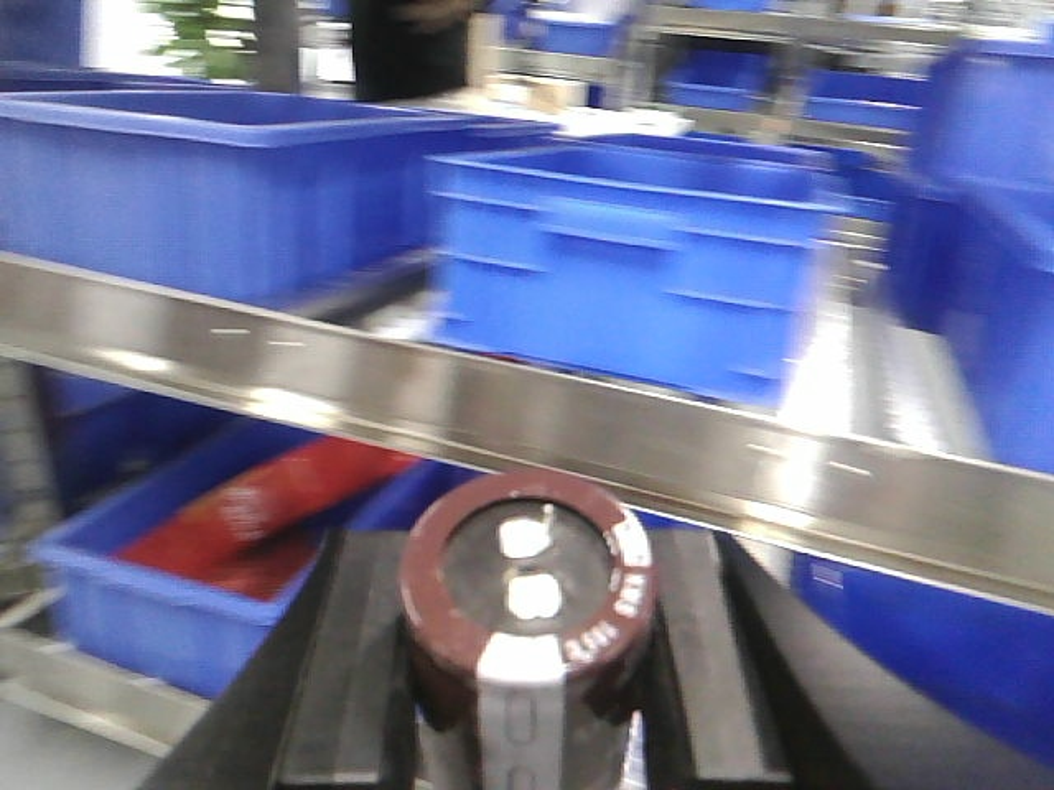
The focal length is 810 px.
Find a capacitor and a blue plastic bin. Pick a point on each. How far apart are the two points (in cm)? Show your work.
Capacitor: at (524, 575), depth ~ 10.0 cm
Blue plastic bin: at (610, 259), depth ~ 64.9 cm
Difference in the image plane ~ 13.1 cm
Depth difference = 64.9 - 10.0 = 54.9 cm
Total distance = sqrt(difference in the image plane**2 + depth difference**2) = sqrt(13.1**2 + 54.9**2) = 56.4 cm
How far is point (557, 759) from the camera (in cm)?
9.7
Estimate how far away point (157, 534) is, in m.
1.181
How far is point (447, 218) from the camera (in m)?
0.687
